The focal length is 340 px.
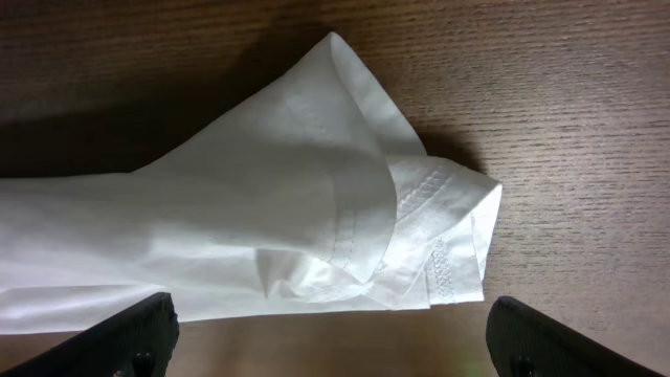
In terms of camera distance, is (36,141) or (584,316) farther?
(584,316)

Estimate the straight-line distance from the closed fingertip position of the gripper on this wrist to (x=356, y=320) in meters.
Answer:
0.112

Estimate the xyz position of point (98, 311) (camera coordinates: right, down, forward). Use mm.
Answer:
(-118, 63, 170)

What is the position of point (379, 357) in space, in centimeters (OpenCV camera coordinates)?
(3.0, 10.9, 21.5)

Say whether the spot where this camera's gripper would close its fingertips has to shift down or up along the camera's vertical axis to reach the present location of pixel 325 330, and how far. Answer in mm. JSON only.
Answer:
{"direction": "down", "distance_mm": 52}

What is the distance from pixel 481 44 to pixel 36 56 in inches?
6.37

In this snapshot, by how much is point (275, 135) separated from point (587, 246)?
14.9cm

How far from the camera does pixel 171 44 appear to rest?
0.120 metres

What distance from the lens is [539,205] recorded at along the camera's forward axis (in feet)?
0.476

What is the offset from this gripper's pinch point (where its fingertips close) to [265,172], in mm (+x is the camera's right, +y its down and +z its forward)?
(-25, -40, 33)

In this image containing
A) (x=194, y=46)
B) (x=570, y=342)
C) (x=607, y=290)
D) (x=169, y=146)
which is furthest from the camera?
(x=607, y=290)

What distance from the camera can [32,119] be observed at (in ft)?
0.464

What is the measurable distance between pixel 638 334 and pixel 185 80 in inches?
10.26

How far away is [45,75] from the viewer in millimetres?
131

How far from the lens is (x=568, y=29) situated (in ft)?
0.356

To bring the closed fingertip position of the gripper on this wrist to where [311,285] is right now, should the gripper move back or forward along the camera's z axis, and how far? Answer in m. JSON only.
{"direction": "forward", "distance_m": 0.053}

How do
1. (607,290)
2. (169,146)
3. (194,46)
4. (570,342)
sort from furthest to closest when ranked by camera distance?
(607,290)
(169,146)
(194,46)
(570,342)

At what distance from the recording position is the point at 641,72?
11.4 centimetres

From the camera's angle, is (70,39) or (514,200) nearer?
(70,39)

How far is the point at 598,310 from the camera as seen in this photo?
177 mm

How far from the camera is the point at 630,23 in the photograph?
0.106m

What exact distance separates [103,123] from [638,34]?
0.196 m

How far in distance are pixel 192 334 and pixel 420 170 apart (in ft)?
0.602

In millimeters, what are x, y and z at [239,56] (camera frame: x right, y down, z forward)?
(-33, -47, 121)

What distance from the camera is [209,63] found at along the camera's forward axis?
0.123 metres

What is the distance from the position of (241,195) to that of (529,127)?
0.367 feet

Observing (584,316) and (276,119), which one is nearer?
(276,119)
